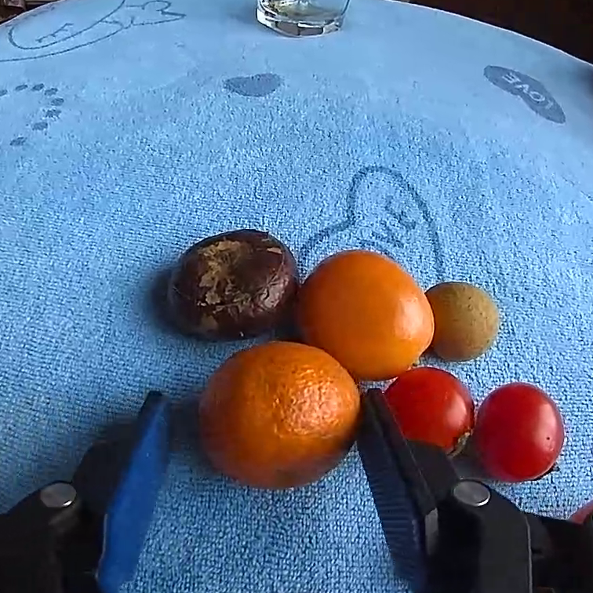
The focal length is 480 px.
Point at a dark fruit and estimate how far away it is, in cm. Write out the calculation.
Location: (231, 286)
Endpoints: (169, 284), (297, 284)
Apparent size = 297 − 169 = 128 px
Real size ≈ 3.8 cm
Distance from the camera = focal length × real size ÷ apparent size = 480 × 3.8 ÷ 128 = 14.2 cm
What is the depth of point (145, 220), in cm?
17.8
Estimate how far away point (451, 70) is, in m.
0.305
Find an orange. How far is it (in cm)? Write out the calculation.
Location: (279, 410)
Endpoints: (199, 414), (358, 414)
Apparent size = 358 − 199 = 159 px
Real size ≈ 3.7 cm
Distance from the camera = focal length × real size ÷ apparent size = 480 × 3.7 ÷ 159 = 11.2 cm
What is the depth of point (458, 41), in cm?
35.2
